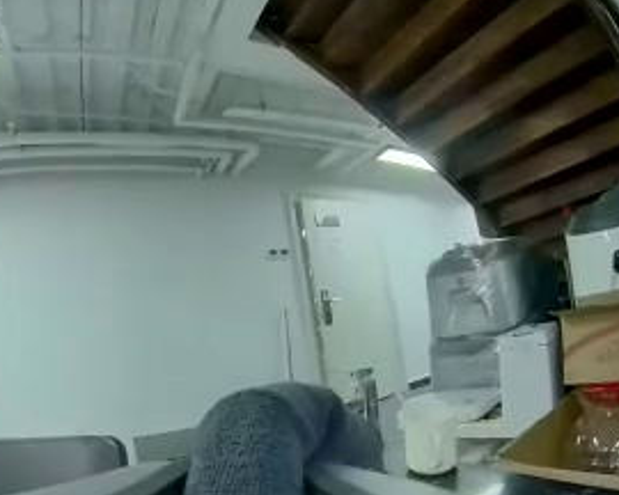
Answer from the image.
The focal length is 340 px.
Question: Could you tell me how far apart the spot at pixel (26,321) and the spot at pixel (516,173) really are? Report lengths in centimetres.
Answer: 343.2 centimetres

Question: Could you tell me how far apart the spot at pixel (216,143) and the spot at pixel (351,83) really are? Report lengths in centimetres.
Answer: 109.3 centimetres

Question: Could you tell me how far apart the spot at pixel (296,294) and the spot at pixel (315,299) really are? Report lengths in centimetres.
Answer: 17.9 centimetres

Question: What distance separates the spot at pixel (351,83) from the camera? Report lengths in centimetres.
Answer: 204.2 centimetres

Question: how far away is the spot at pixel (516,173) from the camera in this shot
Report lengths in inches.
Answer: 85.3 inches

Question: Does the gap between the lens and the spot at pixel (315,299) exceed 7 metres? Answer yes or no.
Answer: no

